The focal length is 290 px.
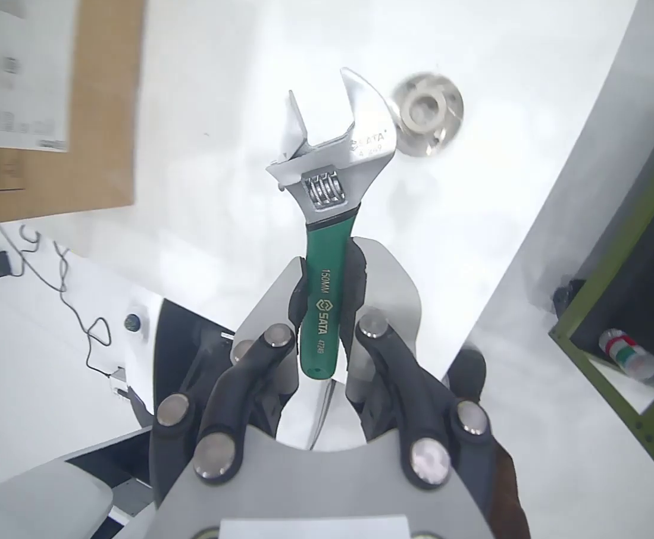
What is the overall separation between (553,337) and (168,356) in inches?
38.89

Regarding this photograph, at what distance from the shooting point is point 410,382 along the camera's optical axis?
0.072 metres

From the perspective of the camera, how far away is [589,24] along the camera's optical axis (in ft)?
0.531

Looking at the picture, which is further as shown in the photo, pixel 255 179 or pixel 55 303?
pixel 55 303

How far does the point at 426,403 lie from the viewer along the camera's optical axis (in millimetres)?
68

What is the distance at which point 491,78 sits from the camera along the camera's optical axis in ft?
0.621

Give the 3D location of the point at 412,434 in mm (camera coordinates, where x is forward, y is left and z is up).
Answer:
(61, -18, -36)

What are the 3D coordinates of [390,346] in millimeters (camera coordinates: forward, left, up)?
(80, -17, -22)

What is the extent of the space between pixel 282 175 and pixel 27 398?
8.251ft

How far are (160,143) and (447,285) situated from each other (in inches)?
12.10

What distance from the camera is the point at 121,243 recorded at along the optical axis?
0.329 metres

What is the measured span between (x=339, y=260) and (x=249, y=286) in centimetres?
20.7

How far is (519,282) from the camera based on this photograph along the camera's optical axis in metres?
0.774

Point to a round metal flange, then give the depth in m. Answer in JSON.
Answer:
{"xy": [426, 114], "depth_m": 0.198}

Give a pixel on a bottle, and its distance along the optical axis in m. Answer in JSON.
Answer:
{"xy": [628, 353], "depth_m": 0.569}

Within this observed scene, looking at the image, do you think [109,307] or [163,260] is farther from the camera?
[109,307]

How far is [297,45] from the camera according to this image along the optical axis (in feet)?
0.721

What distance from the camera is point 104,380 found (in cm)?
135.7

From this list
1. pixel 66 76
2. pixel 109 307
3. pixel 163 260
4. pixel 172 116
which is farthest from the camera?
pixel 109 307

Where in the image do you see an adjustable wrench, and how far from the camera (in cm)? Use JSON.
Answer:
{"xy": [332, 198], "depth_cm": 9.9}
